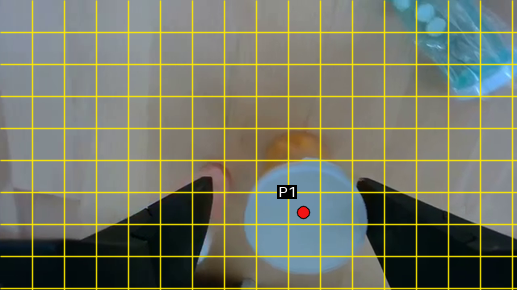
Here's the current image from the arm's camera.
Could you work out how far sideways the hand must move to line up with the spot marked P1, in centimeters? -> 0.5cm to the right.
